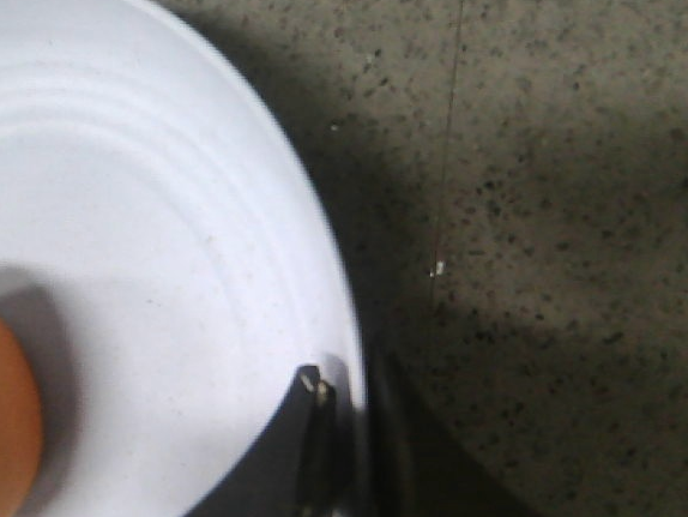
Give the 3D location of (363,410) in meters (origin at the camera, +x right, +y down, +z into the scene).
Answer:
(0.003, 0.025, 0.098)

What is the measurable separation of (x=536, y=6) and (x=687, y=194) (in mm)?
60

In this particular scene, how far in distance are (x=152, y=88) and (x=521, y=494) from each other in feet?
0.438

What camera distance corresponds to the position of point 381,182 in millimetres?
157

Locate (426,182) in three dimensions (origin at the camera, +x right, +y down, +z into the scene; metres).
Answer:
(0.022, -0.020, 0.154)

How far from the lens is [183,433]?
15.1 centimetres

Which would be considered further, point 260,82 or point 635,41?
point 260,82

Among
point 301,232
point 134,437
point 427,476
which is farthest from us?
point 134,437

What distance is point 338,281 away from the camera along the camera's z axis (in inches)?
4.72

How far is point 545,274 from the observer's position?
14.5 centimetres

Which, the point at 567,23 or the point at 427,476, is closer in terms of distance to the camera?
the point at 427,476

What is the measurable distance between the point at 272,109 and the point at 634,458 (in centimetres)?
12.6

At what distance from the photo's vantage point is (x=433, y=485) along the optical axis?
73 mm

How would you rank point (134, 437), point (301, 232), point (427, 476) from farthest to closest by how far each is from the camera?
1. point (134, 437)
2. point (301, 232)
3. point (427, 476)

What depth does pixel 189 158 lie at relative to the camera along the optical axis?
151 mm

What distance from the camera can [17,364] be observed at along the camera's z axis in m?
0.162

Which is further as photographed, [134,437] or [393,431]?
[134,437]

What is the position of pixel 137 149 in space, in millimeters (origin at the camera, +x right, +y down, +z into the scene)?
(-56, -29, 159)

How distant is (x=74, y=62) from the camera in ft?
0.518

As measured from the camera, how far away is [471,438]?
0.473 ft

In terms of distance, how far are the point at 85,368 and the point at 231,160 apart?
0.073m

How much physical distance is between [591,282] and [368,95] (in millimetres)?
75

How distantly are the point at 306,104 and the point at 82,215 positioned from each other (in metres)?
0.071
